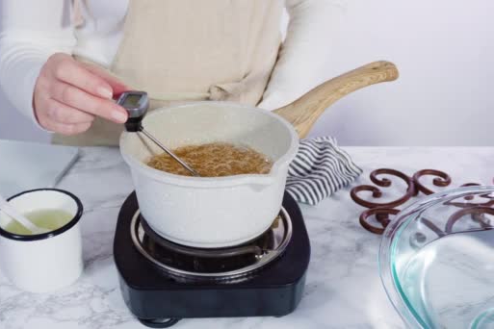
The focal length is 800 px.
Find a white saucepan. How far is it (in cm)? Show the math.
Position in the image: (239, 192)
Edges: (143, 214), (391, 63)
Size in pixels = √((391 − 143)² + (214 − 63)²) = 290 px
Physical size ≈ 26.0 cm
Depth = focal length × physical size / size in pixels = 800 × 26.0 / 290 = 71.7 cm
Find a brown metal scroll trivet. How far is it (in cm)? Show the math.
Position in the image: (413, 191)
Edges: (350, 195), (492, 205)
Size in pixels = √((492 − 350)² + (205 − 195)²) = 142 px
Physical size ≈ 15.2 cm
Depth = focal length × physical size / size in pixels = 800 × 15.2 / 142 = 85.6 cm
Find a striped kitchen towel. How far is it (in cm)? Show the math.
Position in the image: (320, 170)
Edges: (289, 192), (345, 152)
Size in pixels = √((345 − 289)² + (192 − 152)²) = 69 px
Physical size ≈ 7.9 cm
Depth = focal length × physical size / size in pixels = 800 × 7.9 / 69 = 91.6 cm
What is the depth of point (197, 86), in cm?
103.9
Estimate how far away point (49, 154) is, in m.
0.998
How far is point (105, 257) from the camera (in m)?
0.808
